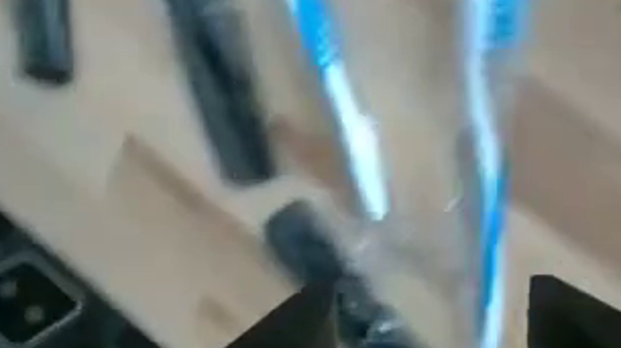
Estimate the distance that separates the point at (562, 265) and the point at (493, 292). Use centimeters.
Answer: Approx. 2.8 centimeters.
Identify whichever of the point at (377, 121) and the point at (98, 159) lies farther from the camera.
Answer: The point at (98, 159).
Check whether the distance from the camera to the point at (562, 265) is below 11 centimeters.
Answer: No.
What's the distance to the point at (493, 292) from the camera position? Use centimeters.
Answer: Approx. 24.4 centimeters.
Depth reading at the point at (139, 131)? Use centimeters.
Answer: Approx. 30.7 centimeters.
